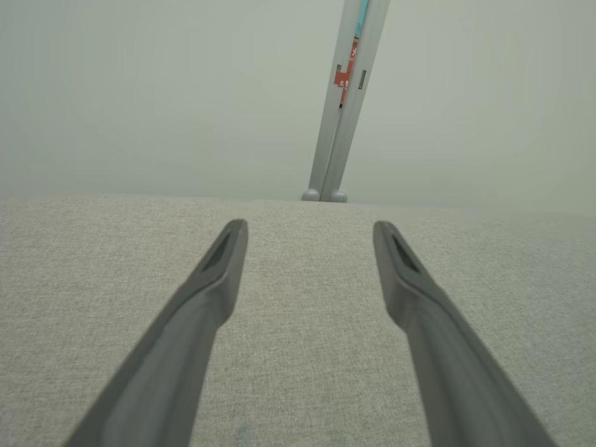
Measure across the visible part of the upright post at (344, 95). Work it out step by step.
Actual size ~ 7.7 cm
Opposite edges: (326, 91), (363, 99)
Size in pixels = sqrt((363 - 326)**2 + (99 - 91)**2) = 38 px
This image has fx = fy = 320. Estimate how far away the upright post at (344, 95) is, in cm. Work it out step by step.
Distance from the camera = focal length * actual size / size in pixels = 320 * 7.7 / 38 = 64.8 cm
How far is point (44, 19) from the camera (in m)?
0.476
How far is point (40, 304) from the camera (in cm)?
20.2
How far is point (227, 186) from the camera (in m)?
0.677
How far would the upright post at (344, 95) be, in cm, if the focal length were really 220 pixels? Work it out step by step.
Distance from the camera = focal length * actual size / size in pixels = 220 * 7.7 / 38 = 44.6 cm
